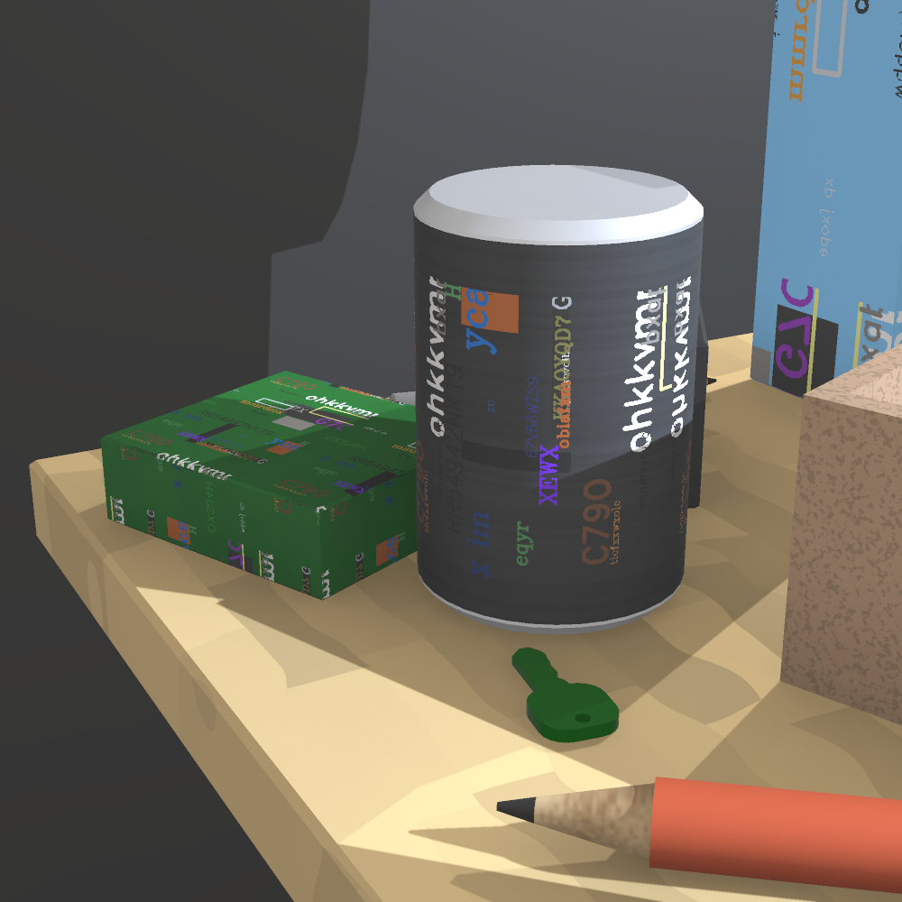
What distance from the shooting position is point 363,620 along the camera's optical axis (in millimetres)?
426

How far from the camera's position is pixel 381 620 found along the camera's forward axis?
16.77 inches

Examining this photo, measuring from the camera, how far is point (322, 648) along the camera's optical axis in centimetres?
41.1

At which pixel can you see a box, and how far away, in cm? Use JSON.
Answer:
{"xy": [274, 481], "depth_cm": 44.4}

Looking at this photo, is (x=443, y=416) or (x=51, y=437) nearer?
(x=443, y=416)

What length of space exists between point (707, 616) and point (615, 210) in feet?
0.373

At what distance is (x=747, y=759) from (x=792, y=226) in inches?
10.43

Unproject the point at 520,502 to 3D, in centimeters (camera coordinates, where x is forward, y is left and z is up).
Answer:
(40.1, -1.7, -1.3)

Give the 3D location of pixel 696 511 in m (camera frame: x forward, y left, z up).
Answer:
(0.492, -0.076, -0.019)

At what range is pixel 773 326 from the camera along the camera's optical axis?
59.2cm

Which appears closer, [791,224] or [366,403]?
[366,403]

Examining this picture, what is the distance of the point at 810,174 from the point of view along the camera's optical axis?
0.561 m

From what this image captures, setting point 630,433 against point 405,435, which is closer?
point 630,433

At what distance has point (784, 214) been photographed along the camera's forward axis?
1.888ft

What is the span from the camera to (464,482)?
407 mm

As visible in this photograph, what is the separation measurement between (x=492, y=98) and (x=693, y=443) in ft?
1.432

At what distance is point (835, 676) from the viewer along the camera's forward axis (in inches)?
15.12

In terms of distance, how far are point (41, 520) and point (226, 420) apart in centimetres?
8.8
